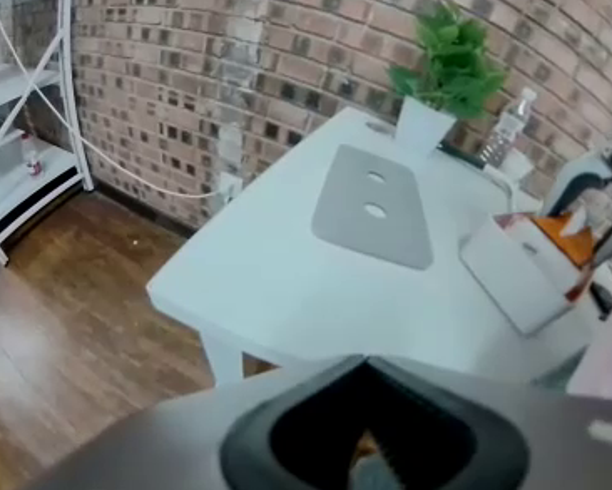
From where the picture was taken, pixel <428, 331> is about 17 cm away.
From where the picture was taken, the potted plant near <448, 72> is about 33 cm away.
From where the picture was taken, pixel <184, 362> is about 73 cm away.
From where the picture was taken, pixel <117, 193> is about 104 cm away.
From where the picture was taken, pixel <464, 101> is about 36 cm away.
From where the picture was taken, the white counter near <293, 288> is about 17 cm away.
